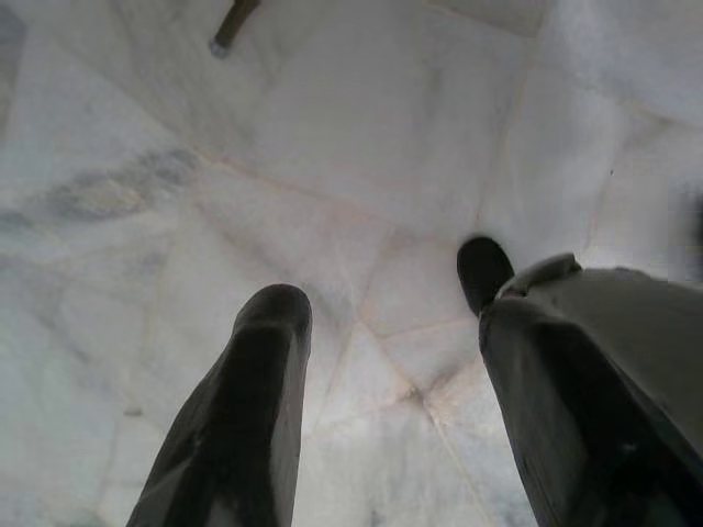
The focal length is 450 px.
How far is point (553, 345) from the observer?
0.073 meters

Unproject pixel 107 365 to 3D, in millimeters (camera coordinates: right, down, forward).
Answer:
(-420, 179, 738)

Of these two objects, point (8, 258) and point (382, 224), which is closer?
point (382, 224)

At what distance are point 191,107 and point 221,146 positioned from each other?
0.075m

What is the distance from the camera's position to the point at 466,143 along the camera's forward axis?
616mm

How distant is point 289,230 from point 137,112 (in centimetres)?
29.9

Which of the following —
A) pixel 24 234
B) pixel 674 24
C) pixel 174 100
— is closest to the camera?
pixel 674 24

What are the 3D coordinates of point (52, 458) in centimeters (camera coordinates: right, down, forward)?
(-54.7, 36.0, 78.4)

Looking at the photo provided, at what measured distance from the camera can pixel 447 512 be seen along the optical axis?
0.685 meters

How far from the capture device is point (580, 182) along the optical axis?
0.603 meters

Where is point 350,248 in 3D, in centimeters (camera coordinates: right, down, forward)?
(-0.7, -1.6, 65.5)

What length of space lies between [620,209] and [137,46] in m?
0.740

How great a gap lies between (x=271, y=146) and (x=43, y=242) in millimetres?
425

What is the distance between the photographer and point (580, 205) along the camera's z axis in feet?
1.988

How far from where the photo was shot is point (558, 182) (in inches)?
23.88

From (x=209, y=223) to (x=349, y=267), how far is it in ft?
0.751

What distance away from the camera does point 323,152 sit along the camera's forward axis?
25.32 inches

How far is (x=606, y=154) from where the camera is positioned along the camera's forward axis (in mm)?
594

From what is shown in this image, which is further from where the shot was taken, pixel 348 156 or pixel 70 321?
pixel 70 321

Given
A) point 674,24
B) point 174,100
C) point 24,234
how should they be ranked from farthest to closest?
1. point 24,234
2. point 174,100
3. point 674,24

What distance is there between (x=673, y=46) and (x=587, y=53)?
0.105 m

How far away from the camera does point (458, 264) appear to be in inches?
25.04

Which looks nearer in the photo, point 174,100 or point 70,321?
point 174,100
